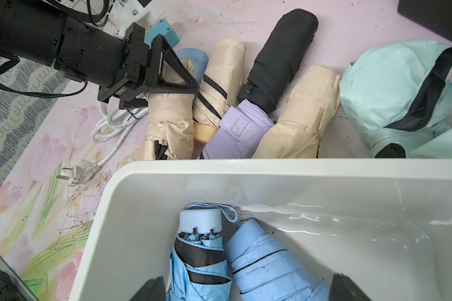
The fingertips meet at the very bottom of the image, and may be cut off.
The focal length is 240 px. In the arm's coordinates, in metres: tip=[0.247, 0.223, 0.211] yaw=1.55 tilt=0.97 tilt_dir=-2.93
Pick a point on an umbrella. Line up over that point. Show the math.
Umbrella: pixel (284, 295)
Spot straight below the gripper: (295, 287)
Gap right in the image ≈ -0.010 m
Gap up in the image ≈ -0.007 m
Image right, in the arm's axes = (cos(yaw), sin(yaw)) = (cos(1.55), sin(1.55)) = (0.021, 1.000)
Image up, in the arm's axes = (-sin(yaw), cos(yaw)) = (-1.000, 0.021)
Move = gap right * image right + gap up * image up = -0.010 * (0.021, 1.000) + (-0.007) * (-1.000, 0.021) = (0.007, -0.010) m
Target = tip + move = (0.247, 0.223) + (0.007, -0.010) = (0.254, 0.213) m
Distance to move = sqrt(0.007^2 + (-0.010)^2) = 0.012 m
Already lined up (within 0.02 m)? 0.012 < 0.02, so yes
